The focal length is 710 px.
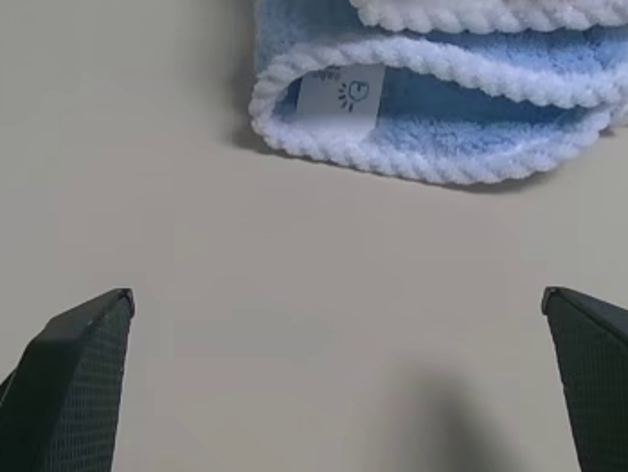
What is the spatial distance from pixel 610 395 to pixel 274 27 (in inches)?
5.72

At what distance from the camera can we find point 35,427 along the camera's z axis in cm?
8.4

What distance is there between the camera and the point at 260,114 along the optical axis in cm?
21.6

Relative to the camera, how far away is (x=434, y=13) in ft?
0.623

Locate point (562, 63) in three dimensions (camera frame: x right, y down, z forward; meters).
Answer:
(0.070, -0.048, 0.204)

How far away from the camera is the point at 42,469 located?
0.079 m

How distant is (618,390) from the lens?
0.102 m

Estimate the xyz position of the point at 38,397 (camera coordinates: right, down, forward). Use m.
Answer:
(-0.036, 0.021, 0.089)

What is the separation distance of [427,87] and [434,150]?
0.019m

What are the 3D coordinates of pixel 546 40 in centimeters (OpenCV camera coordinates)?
(6.6, -5.5, 20.7)

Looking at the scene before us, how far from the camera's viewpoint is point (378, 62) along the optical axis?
196 mm

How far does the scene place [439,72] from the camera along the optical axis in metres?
0.196

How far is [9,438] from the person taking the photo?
0.082m

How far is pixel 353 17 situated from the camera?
20.0cm
